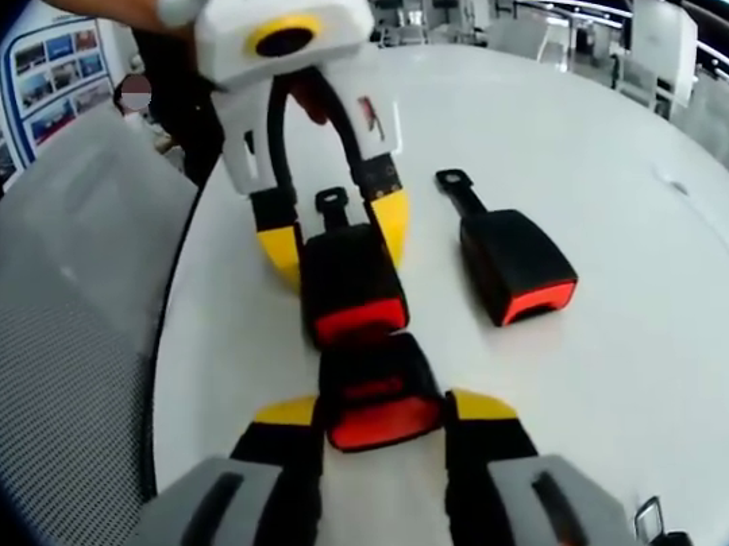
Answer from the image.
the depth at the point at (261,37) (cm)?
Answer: I'd say 7 cm.
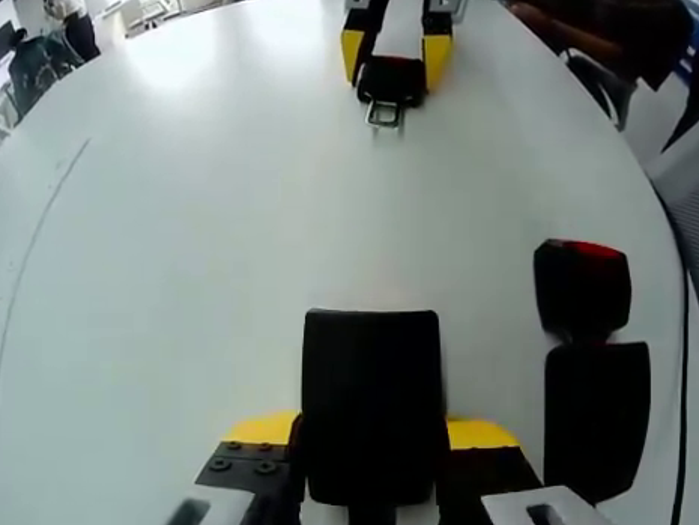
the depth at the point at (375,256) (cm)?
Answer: I'd say 16 cm.
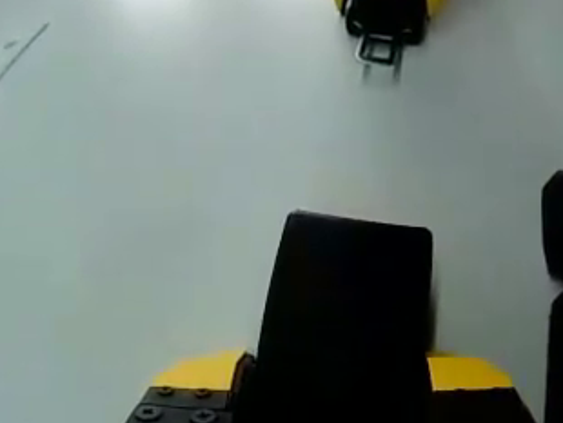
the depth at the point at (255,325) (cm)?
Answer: I'd say 14 cm.
